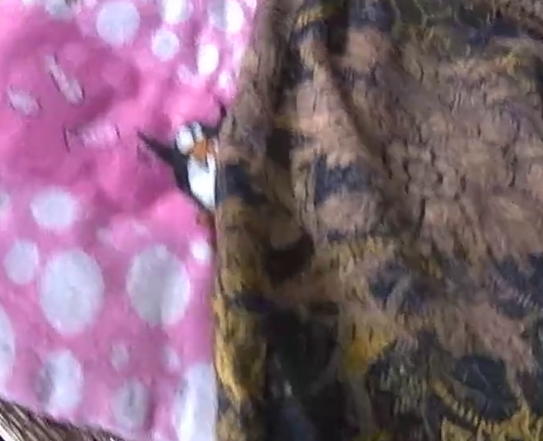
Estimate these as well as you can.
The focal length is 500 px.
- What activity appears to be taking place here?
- It looks like cloth items are being handled, perhaps sorted or folded, though the photo doesn't make it certain.
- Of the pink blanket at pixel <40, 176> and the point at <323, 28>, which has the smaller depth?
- The pink blanket at pixel <40, 176>.
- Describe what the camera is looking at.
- Two pieces of patterned cloth fill most of the view. On the left is pink fabric with white dots and a cartoon bird print, and on the right is a wrinkled brown, dark and yellowish patterned cloth that overlaps it. The image is somewhat blurry.
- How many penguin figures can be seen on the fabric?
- There is one penguin, partly covered.
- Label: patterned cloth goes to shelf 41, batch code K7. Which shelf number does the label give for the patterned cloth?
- Shelf 41
